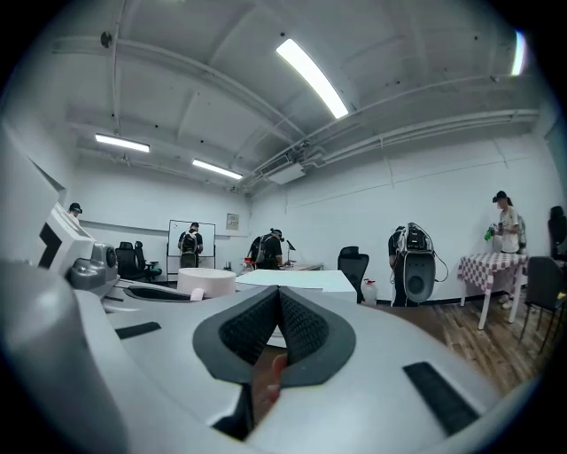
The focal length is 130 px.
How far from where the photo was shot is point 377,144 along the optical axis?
69.71 inches

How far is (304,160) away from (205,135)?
2182mm

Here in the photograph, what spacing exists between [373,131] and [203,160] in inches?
144.47

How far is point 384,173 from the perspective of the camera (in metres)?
2.02

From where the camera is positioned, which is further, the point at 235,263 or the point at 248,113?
the point at 235,263

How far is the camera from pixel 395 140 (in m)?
1.58

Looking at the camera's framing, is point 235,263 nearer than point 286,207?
No

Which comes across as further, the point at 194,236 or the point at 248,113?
the point at 194,236

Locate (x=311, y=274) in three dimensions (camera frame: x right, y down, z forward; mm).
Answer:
(123, 217, 547)

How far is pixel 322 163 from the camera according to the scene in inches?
99.96

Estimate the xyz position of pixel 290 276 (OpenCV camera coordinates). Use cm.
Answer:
(3.1, 22.0, 54.1)

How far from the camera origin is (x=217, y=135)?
235.8 centimetres

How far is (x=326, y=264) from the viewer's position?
2.65m

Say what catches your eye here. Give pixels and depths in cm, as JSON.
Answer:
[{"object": "cup", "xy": [205, 282], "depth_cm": 13.9}]

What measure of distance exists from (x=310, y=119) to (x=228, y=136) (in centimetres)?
172.9

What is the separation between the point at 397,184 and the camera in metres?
1.86

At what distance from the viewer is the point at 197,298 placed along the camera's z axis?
0.13m

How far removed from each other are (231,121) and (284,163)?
1.34 m
